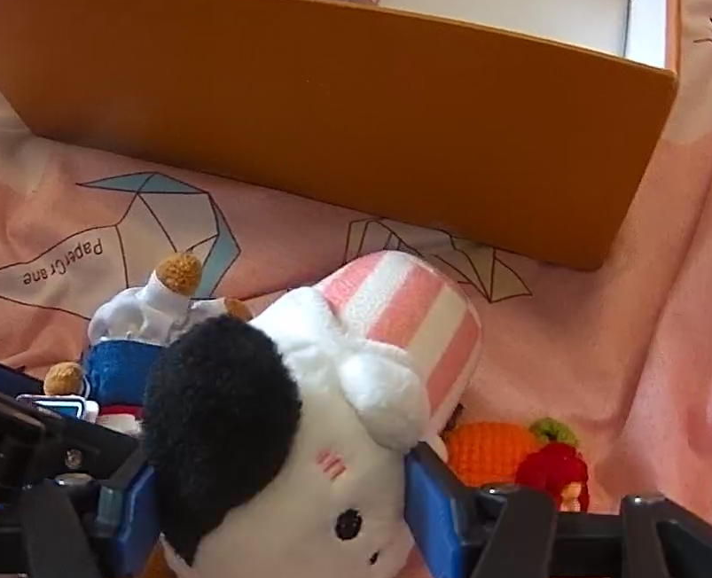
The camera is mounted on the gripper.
* **the spot at (329,188) ↔ the spot at (62,331) distance (centimeters):** 13
* **farther one between the spot at (253,272) and the open orange box @ (328,97):** spot at (253,272)
* **white plush toy pixel:** (301,478)
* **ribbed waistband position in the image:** not visible
* **the spot at (647,222) z distance from camera (centimeters):** 26
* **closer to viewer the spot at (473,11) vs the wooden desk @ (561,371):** not visible
